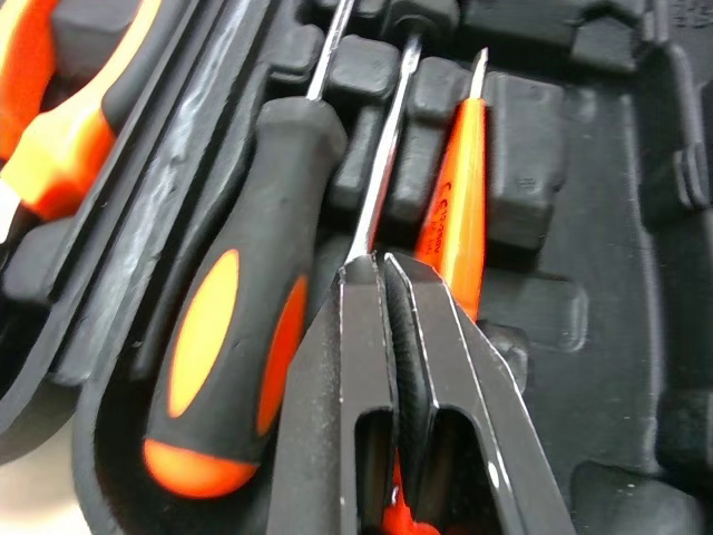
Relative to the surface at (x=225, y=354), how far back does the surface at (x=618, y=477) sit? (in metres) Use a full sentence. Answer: The camera's distance to the surface at (x=618, y=477) is greater than its distance to the surface at (x=225, y=354) by 0.021 m.
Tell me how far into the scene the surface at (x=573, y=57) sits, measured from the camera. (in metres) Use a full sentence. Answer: The z-distance from the camera to the surface at (x=573, y=57) is 0.144 m.
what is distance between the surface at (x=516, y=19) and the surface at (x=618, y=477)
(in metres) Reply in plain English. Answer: Straight-line distance, the surface at (x=516, y=19) to the surface at (x=618, y=477): 0.135 m.
